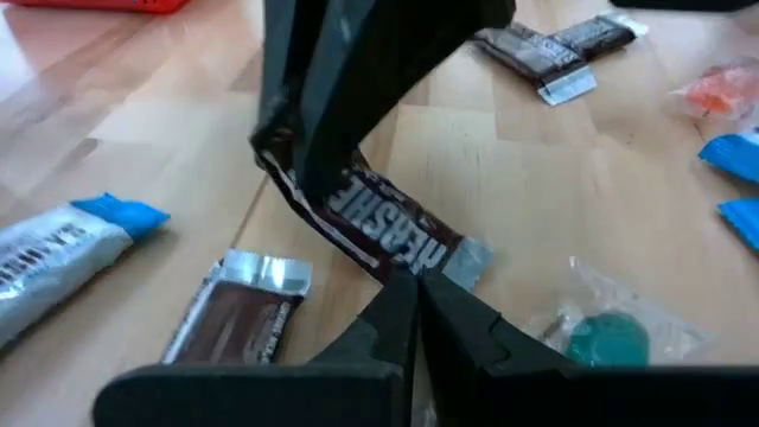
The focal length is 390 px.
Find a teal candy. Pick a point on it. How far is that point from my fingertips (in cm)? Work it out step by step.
Where the fingertips would meet: pixel (418, 284), depth: about 11.0 cm
Teal candy: pixel (605, 336), depth: about 10.2 cm
Ahead = object depth - fingertip depth = 10.2 - 11.0 = -0.8 cm
Right of the fingertips: about 4.9 cm
Down from the fingertips: about 1.3 cm
Distance = sqrt(ahead^2 + right^2 + down^2) = sqrt((-0.8)^2 + 4.9^2 + 1.3^2) = 5.1 cm
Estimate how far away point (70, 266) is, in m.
0.11
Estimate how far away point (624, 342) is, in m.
0.10
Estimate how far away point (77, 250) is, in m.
0.11
